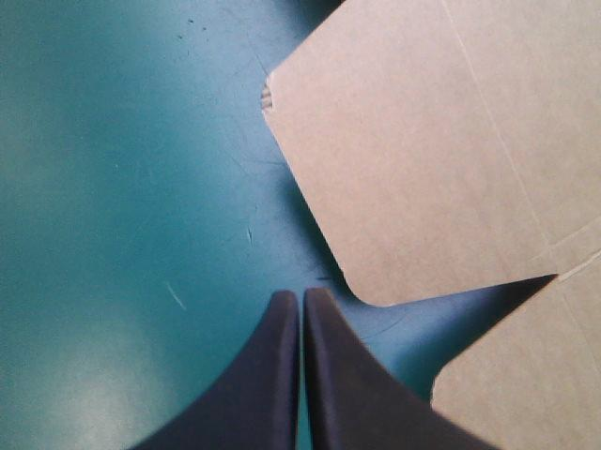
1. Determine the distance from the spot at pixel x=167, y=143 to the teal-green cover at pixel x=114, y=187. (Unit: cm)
4.1 cm.
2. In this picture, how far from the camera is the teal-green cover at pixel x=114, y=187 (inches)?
11.1 in.
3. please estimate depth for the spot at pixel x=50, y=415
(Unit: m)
0.254 m.
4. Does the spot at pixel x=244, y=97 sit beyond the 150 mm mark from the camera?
Yes.
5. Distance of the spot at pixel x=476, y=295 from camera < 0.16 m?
No.
